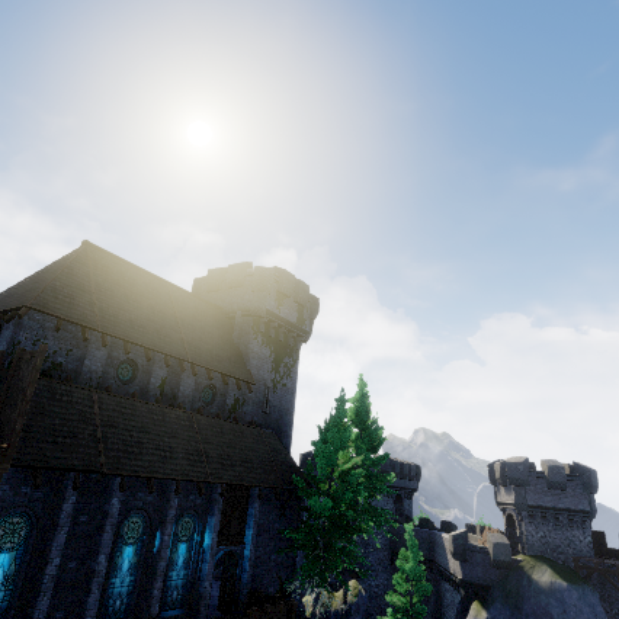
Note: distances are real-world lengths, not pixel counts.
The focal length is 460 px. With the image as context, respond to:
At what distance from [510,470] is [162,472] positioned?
30303mm

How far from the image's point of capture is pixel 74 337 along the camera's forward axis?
21419mm

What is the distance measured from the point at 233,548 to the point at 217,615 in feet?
9.67

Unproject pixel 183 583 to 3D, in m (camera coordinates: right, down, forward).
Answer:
(-5.70, 12.26, 21.83)

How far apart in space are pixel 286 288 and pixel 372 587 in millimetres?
34469

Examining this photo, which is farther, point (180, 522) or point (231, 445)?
point (231, 445)

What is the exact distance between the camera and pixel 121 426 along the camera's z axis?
20461 mm

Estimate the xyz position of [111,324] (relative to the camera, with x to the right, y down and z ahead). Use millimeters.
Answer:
(-9892, 763, 22943)

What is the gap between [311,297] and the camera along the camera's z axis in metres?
38.4

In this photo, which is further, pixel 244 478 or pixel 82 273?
pixel 244 478

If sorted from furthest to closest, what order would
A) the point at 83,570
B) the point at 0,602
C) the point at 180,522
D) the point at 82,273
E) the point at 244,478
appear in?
the point at 244,478, the point at 82,273, the point at 180,522, the point at 83,570, the point at 0,602

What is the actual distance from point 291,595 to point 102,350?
58.2 feet

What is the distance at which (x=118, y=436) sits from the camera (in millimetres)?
19971

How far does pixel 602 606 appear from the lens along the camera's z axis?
3792cm

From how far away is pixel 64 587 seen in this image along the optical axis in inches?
678

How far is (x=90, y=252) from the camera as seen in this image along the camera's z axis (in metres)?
25.4

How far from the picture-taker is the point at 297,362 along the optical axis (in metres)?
36.7

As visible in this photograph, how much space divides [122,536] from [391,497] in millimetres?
41848

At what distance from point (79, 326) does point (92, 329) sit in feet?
2.13

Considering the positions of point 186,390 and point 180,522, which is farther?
point 186,390

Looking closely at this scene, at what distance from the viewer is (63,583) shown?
56.4 ft

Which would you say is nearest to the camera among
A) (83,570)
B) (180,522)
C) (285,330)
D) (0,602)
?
(0,602)

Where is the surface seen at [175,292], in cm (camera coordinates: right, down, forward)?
(-887, -109, 3026)
